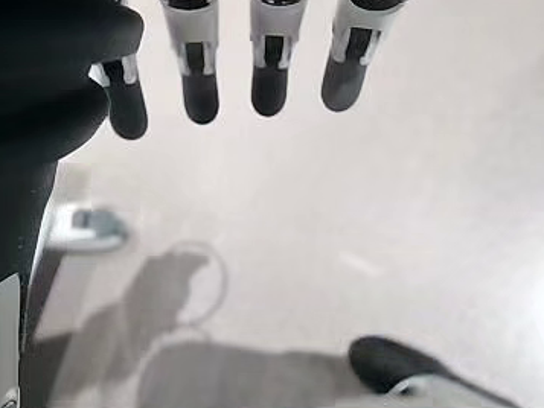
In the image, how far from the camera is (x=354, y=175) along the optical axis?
67.7 centimetres

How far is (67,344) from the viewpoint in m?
0.773

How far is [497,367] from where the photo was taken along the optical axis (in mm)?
585

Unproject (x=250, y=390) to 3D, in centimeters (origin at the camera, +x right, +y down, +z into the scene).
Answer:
(-3.0, 26.6, 66.8)

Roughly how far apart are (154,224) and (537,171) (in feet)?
1.808

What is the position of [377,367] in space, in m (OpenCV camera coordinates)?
(0.128, 0.200, 0.586)

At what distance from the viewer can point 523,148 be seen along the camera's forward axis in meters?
0.620

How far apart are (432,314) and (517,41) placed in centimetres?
38.0

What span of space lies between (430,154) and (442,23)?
19.4 centimetres

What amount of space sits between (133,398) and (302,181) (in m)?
0.427

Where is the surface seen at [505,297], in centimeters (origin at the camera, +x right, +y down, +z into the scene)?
(28.2, 11.4, 59.6)

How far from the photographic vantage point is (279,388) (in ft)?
2.154

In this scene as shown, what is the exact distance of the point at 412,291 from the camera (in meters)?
0.628

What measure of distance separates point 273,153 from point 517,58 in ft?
1.149

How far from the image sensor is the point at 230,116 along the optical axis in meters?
0.755

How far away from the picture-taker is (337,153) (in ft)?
2.268

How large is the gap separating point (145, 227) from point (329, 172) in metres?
0.318

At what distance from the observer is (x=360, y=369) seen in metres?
0.607
